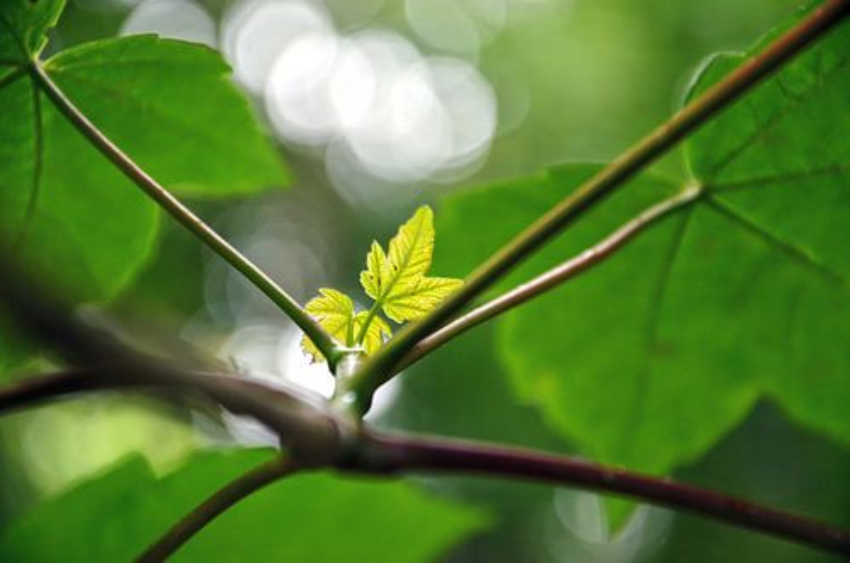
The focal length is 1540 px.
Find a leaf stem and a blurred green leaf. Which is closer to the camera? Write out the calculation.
Leaf stem: pixel (184, 215), depth ≈ 20.6 cm
Blurred green leaf: pixel (170, 113), depth ≈ 25.9 cm
Depths: 20.6 < 25.9
Closer to the camera: leaf stem
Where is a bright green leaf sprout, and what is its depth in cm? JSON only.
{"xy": [385, 290], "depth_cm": 21.1}
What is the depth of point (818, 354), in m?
0.291
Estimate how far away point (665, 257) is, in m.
0.282
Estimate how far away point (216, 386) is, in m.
0.148
